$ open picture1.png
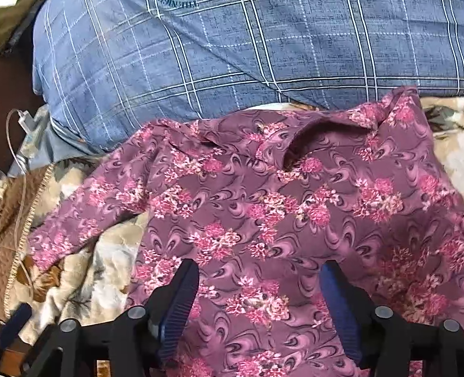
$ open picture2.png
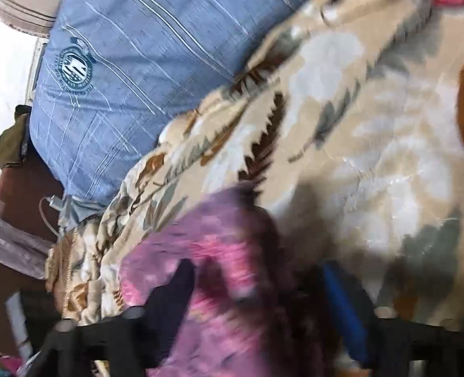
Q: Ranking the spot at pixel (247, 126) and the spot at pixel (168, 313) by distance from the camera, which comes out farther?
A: The spot at pixel (247, 126)
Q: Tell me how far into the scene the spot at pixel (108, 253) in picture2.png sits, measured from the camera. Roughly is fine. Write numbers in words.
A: Forty-eight centimetres
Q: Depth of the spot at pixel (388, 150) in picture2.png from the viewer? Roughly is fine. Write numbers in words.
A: Eleven centimetres
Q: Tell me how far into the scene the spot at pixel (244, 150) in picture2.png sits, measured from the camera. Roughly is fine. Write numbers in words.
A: Twenty-five centimetres
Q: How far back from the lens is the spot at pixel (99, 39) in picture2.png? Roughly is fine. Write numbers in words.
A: Thirty-four centimetres
